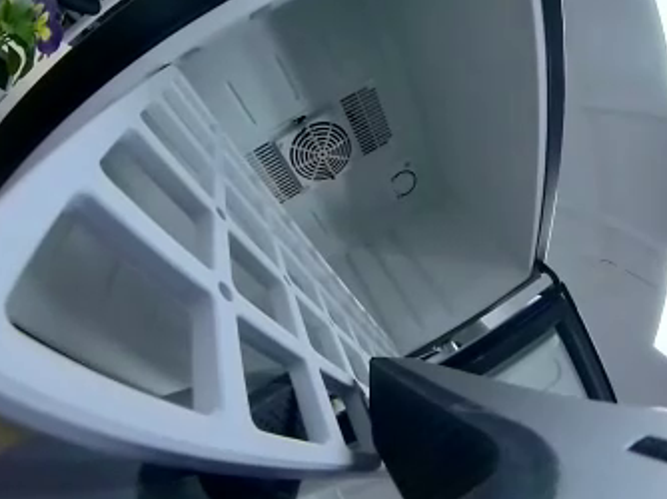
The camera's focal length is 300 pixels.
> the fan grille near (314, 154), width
8.2 cm
